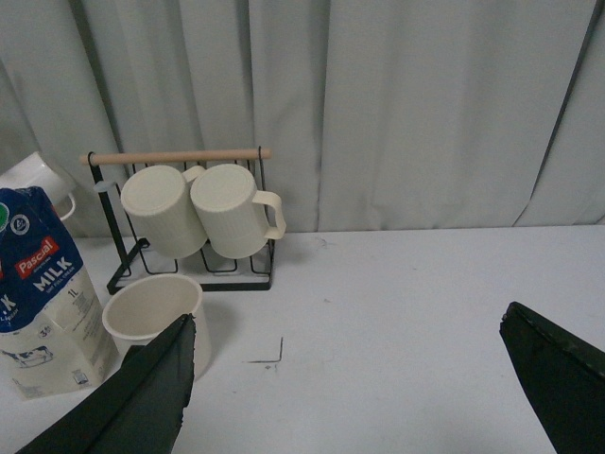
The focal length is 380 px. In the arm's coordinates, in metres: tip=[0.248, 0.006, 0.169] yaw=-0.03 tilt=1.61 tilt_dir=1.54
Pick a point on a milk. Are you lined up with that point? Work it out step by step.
Milk: pixel (43, 293)
Spot straight below the gripper: below the image
Gap right in the image: about -0.234 m
Gap up in the image: about 0.177 m
Image right, in the arm's axes = (cos(yaw), sin(yaw)) = (cos(-0.03), sin(-0.03)) = (1.000, -0.030)
Image up, in the arm's axes = (-sin(yaw), cos(yaw)) = (0.030, 1.000)
Move = gap right * image right + gap up * image up = -0.234 * (1.000, -0.030) + 0.177 * (0.030, 1.000) = (-0.229, 0.184) m
New position = tip + move = (0.248, 0.006) + (-0.229, 0.184) = (0.019, 0.190) m
Length of the move = sqrt((-0.229)^2 + 0.184^2) = 0.294 m
Lined up (within 0.02 m)? 0.294 >= 0.02, so no
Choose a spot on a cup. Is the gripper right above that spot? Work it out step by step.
Cup: pixel (154, 315)
Spot straight below the gripper: below the image
Gap right in the image: about -0.181 m
Gap up in the image: about 0.247 m
Image right, in the arm's axes = (cos(yaw), sin(yaw)) = (cos(-0.03), sin(-0.03)) = (1.000, -0.030)
Image up, in the arm's axes = (-sin(yaw), cos(yaw)) = (0.030, 1.000)
Move = gap right * image right + gap up * image up = -0.181 * (1.000, -0.030) + 0.247 * (0.030, 1.000) = (-0.174, 0.252) m
New position = tip + move = (0.248, 0.006) + (-0.174, 0.252) = (0.074, 0.258) m
Length of the move = sqrt((-0.174)^2 + 0.252^2) = 0.306 m
Lined up (within 0.02 m)? 0.306 >= 0.02, so no
